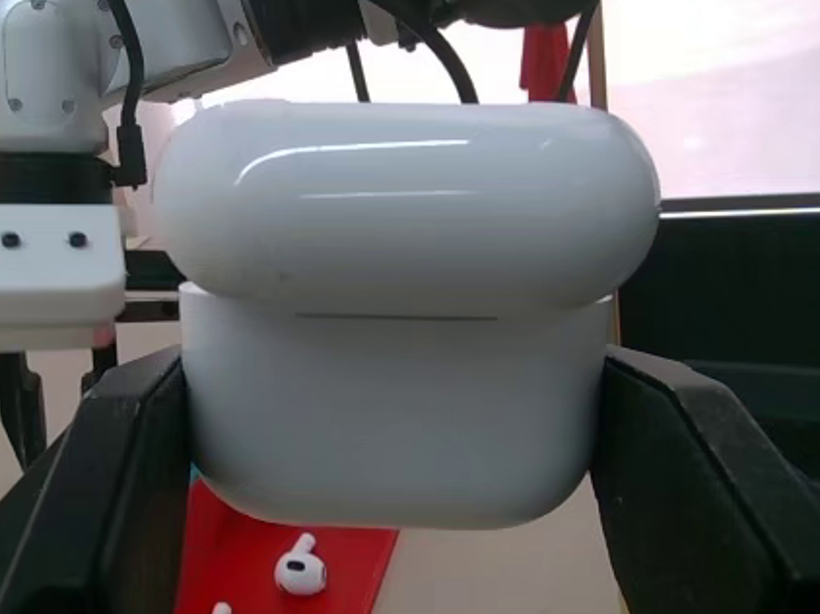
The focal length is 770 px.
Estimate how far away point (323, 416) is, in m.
0.087
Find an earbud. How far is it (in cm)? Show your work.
Position in the image: (300, 570)
Edges: (276, 577), (321, 559)
Apparent size = sqrt((321 - 276)^2 + (577 - 559)^2) = 48 px
Physical size ≈ 1.6 cm
Depth = focal length * physical size / apparent size = 770 * 1.6 / 48 = 25.7 cm
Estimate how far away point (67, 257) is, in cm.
21.4
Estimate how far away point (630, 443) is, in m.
0.085
